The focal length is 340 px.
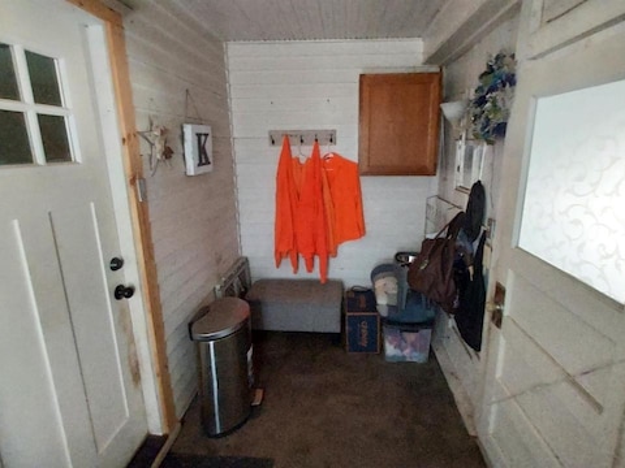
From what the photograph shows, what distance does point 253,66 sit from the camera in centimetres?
283

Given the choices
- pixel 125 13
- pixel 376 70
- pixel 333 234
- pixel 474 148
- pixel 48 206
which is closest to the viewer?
pixel 48 206

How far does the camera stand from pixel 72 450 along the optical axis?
1.35 m

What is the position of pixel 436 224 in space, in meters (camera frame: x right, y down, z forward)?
(1.03, -0.08, 2.75)

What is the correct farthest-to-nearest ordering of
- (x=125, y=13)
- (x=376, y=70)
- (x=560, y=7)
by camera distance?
1. (x=376, y=70)
2. (x=125, y=13)
3. (x=560, y=7)

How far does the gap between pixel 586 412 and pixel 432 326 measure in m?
1.63

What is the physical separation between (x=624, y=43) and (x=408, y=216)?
7.22 feet

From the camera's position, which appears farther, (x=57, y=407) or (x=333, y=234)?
(x=333, y=234)

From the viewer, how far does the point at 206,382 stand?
1.89 m

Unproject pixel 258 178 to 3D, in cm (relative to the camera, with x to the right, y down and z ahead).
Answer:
(-48, -49, 302)

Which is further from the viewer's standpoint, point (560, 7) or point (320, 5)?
point (320, 5)

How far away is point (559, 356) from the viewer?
1.12 metres

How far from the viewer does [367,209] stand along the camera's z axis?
3.03 metres

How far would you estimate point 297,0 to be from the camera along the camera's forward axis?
1970mm

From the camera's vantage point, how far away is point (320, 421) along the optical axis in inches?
79.9

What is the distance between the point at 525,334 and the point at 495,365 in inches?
12.2

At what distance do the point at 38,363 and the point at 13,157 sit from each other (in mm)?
702

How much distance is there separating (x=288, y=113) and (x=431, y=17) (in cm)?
126

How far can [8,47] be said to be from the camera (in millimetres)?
1120

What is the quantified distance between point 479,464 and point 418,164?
191cm

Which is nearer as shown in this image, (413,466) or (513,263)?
(513,263)

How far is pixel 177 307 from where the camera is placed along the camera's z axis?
6.58 feet

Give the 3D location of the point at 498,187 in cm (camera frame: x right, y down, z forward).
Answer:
(95, -24, 168)
